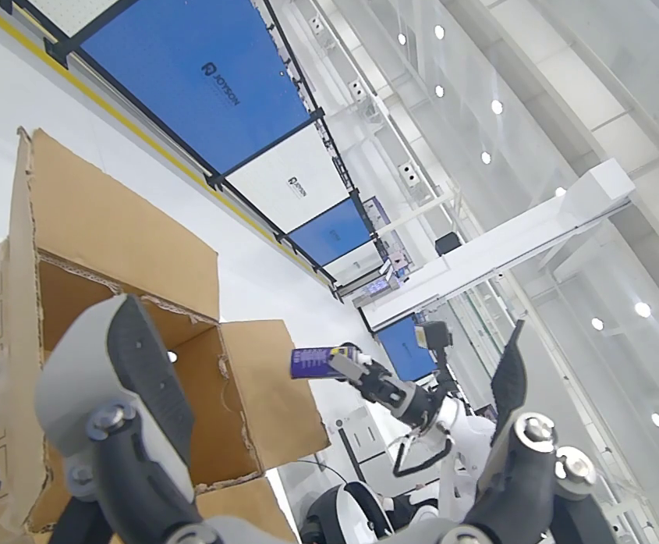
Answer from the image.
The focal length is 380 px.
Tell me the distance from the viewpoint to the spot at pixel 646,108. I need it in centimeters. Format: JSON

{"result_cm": 676.5}

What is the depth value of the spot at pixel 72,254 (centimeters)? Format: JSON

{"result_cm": 35.7}

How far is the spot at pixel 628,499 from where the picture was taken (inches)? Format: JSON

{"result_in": 282.8}

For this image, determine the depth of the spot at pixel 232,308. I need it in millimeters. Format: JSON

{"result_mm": 2561}

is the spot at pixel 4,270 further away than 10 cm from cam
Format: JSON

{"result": true}

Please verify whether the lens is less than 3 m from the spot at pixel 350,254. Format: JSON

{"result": false}

